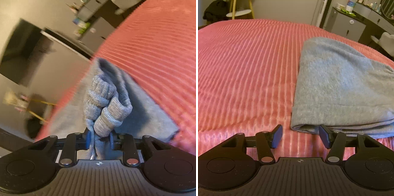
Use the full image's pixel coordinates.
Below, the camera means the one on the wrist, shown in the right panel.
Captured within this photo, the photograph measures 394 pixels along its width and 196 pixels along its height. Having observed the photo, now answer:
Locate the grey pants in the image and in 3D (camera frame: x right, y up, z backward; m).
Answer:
(345,90), at (0.106, 0.016, -0.228)

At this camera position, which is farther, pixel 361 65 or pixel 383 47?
pixel 383 47

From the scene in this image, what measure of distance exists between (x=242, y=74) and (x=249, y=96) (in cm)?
6.6

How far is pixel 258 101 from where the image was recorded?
0.207 metres

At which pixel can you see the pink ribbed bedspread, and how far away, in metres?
[239,67], 0.246 metres

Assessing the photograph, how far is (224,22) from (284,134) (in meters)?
0.628

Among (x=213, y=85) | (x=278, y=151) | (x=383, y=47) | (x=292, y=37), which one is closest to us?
(x=278, y=151)

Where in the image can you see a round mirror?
(390, 7)

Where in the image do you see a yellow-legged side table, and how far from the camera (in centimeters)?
(239, 12), 117.3 centimeters

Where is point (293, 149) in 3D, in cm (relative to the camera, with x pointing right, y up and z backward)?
(-0.5, -8.2, -16.8)

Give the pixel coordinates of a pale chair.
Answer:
(393, 43)

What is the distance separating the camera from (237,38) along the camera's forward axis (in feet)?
1.044

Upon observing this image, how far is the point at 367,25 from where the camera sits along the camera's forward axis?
1.084 m

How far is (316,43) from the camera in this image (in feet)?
0.981

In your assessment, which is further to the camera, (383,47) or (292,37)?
(383,47)

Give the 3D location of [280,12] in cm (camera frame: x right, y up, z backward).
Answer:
(-25.3, 132.6, -137.4)

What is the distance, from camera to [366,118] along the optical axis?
175 millimetres

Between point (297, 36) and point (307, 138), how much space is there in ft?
1.163

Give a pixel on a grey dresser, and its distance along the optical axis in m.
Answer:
[348,26], 1.148 m

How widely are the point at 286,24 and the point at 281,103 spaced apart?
1.282 feet

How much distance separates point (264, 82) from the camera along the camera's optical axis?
23.3 centimetres

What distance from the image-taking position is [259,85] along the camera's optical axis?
8.94 inches

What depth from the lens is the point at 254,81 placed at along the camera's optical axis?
0.753ft
